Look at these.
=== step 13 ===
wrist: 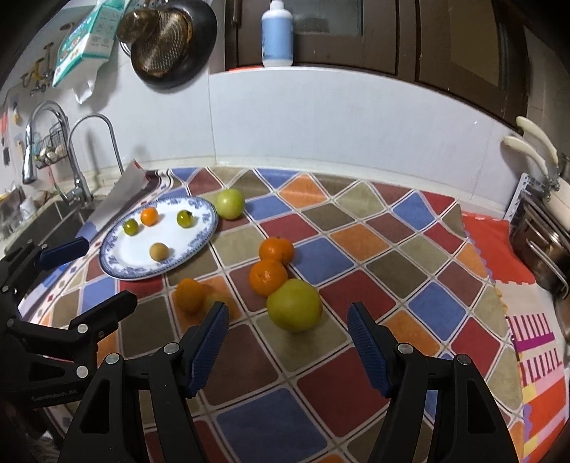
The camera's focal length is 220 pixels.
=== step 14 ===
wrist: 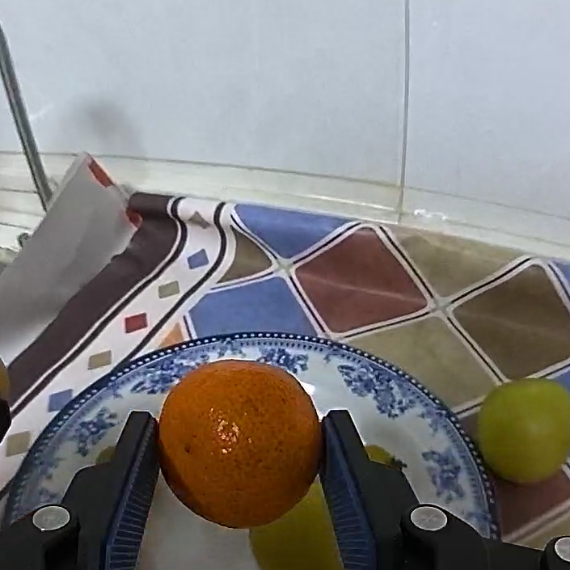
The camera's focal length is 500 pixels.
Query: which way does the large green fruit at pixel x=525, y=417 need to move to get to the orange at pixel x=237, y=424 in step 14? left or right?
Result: left
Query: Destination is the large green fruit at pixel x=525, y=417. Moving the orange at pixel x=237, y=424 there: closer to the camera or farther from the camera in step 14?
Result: farther
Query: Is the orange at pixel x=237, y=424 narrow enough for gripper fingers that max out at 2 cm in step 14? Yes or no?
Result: no
